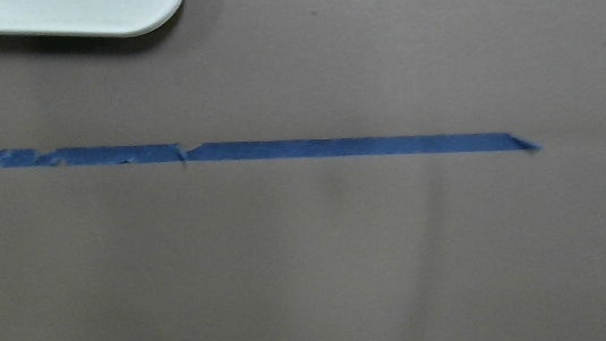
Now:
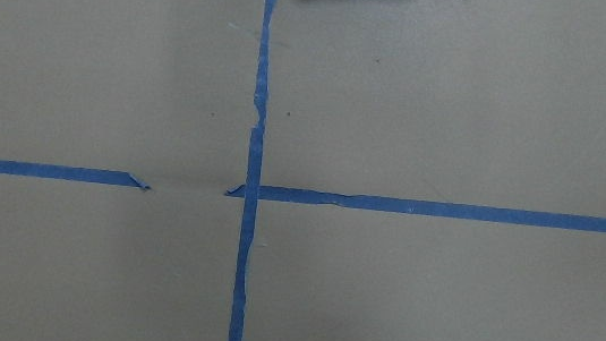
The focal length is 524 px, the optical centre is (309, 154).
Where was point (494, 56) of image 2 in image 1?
out of view
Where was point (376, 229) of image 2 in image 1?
out of view
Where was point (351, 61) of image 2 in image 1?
out of view
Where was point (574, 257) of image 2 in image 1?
out of view
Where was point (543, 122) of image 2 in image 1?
out of view
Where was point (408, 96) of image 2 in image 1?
out of view
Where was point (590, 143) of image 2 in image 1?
out of view
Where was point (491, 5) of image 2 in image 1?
out of view
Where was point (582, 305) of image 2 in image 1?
out of view
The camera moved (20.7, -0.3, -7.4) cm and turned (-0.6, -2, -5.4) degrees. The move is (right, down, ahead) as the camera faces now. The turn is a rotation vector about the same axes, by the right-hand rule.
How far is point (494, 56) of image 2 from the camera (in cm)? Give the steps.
Match in image 1: out of view, so can't triangulate
Estimated depth ≈ 37.0 cm
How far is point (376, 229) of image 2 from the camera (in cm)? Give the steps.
Match in image 1: out of view, so can't triangulate
Estimated depth ≈ 36.8 cm
